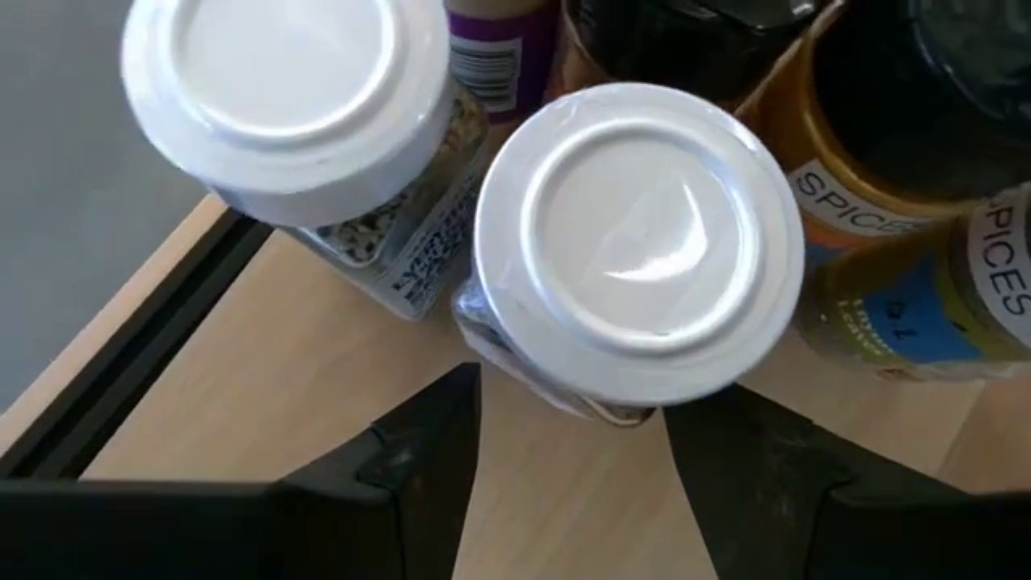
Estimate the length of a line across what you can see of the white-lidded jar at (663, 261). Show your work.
Real size ≈ 4.3 cm
Edges: (475, 214), (798, 295)
Apparent size = √((798 − 475)² + (295 − 214)²) = 333 px
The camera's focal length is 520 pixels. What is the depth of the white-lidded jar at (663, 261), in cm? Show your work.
Depth = focal length × real size ÷ apparent size = 520 × 4.3 ÷ 333 = 6.7 cm
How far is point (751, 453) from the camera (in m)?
0.071
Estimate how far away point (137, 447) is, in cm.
15.9
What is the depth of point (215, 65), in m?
0.066
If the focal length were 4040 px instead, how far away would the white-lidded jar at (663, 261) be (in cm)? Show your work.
Depth = focal length × real size ÷ apparent size = 4040 × 4.3 ÷ 333 = 52.2 cm
